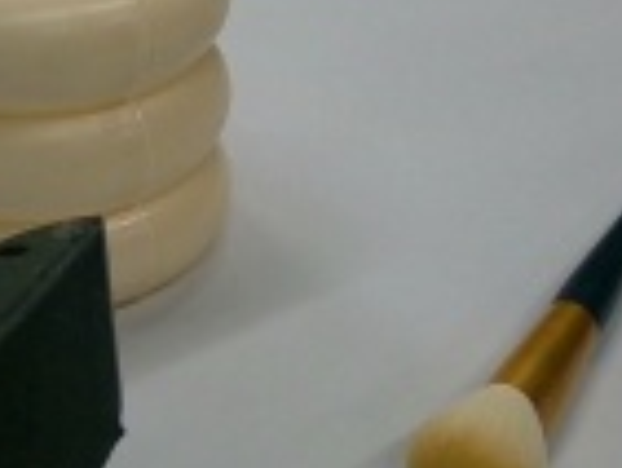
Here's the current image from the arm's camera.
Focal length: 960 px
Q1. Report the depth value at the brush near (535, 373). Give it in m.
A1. 0.246 metres or so.

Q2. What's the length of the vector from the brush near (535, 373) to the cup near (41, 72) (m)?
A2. Straight line: 0.144 metres.

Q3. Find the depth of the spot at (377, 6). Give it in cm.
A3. 48.9 centimetres, roughly.

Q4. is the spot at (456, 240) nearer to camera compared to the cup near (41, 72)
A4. no

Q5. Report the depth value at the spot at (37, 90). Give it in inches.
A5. About 9.3 inches.

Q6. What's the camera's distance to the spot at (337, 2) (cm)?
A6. The depth is 48.9 centimetres.

